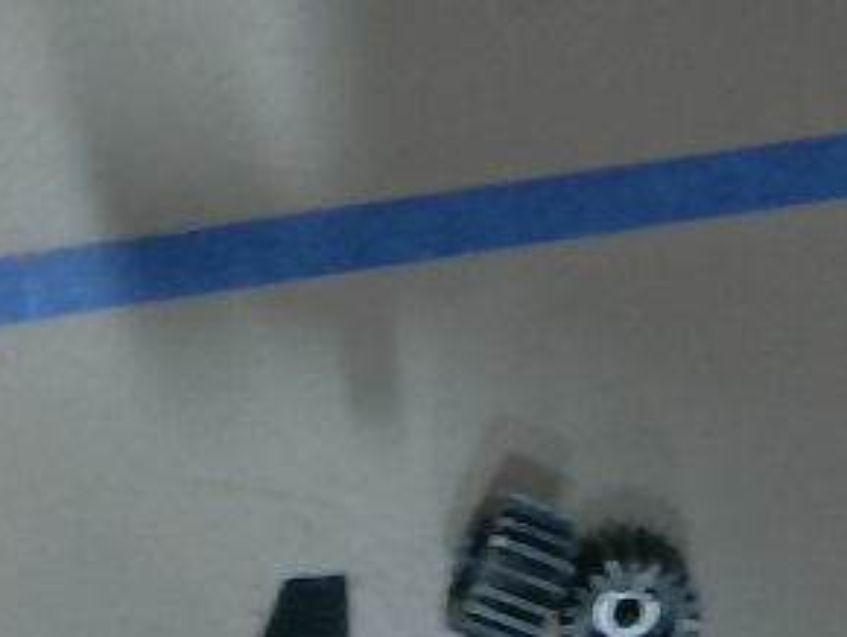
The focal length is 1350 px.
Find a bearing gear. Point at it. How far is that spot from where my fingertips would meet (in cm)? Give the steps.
Where the fingertips would meet: at (644, 631), depth ≈ 16.0 cm
Bearing gear: at (632, 615), depth ≈ 20.7 cm
Ahead = object depth − fingertip depth = 20.7 − 16.0 = 4.7 cm
Right of the fingertips ≈ 0.2 cm
Down from the fingertips ≈ 1.4 cm
Distance = √(ahead² + right² + down²) = √(4.7² + 0.2² + 1.4²) = 4.9 cm
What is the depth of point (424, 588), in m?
0.210
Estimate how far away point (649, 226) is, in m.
0.201
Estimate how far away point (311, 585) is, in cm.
20.5
